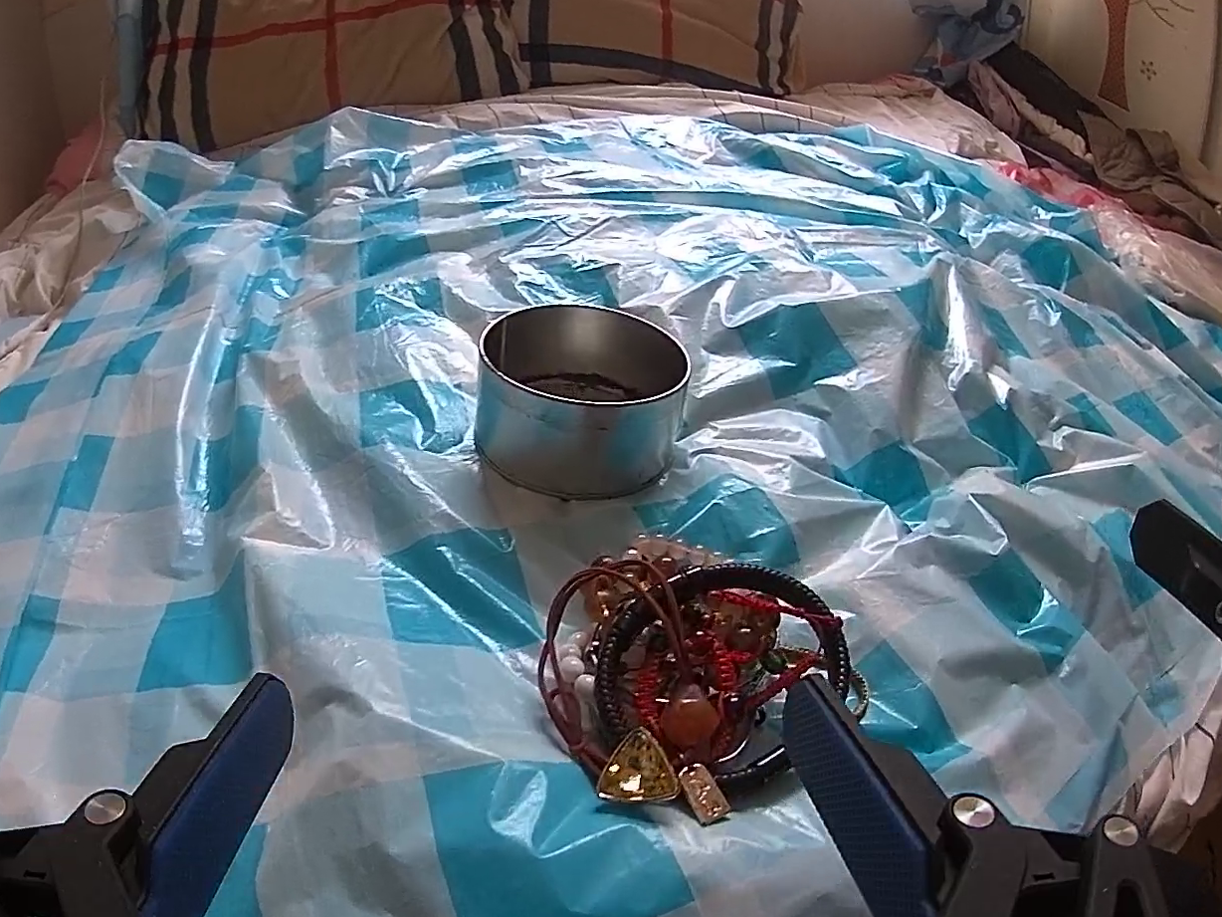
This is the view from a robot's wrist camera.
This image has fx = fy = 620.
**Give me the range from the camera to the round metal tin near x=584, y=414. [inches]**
9.7

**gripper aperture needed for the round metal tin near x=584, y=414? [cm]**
9.1

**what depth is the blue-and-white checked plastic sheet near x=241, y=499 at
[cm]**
26.3

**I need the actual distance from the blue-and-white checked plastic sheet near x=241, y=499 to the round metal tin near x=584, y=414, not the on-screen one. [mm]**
161

